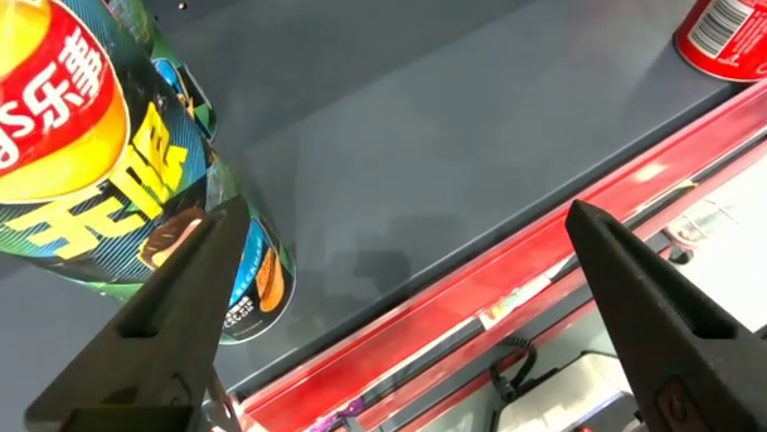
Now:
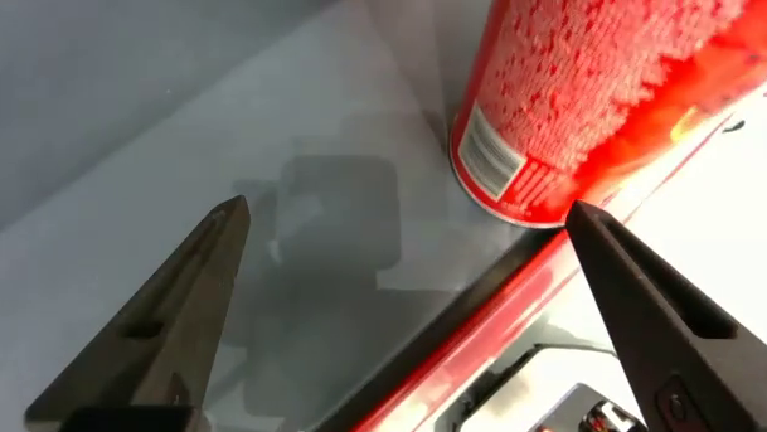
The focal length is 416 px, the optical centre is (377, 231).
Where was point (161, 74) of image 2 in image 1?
out of view
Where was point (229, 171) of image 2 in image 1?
[546, 44]
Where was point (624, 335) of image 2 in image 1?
on the gripper
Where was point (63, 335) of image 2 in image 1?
[455, 111]
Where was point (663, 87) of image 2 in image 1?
out of view
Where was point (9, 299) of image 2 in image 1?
[420, 92]
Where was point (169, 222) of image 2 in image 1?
[512, 65]
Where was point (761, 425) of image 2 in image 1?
on the gripper
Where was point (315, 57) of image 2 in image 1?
out of view
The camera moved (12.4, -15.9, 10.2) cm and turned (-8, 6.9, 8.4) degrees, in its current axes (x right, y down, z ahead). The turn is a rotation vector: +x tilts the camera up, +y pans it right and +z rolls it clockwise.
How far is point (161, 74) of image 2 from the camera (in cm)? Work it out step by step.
In image 1: out of view, so can't triangulate
Estimated depth ≈ 19.2 cm
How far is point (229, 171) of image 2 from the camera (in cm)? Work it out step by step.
In image 1: (546, 44)
Lens distortion: small
With the camera's turn undone = (546, 44) rotated by (8, -6.9, -8.4) degrees = (467, -43)
Parallax in x = 467 − 229 = 238 px
Pixels from centre = 467 − 377 = 90 px
Depth = (focal length × move right − pixels from centre × move ahead) ÷ parallax = (416 × 12.4 − 90 × 10.2) ÷ 238 = (5158.4 − 918) ÷ 238 = 4240.4 ÷ 238 = 17.8 cm
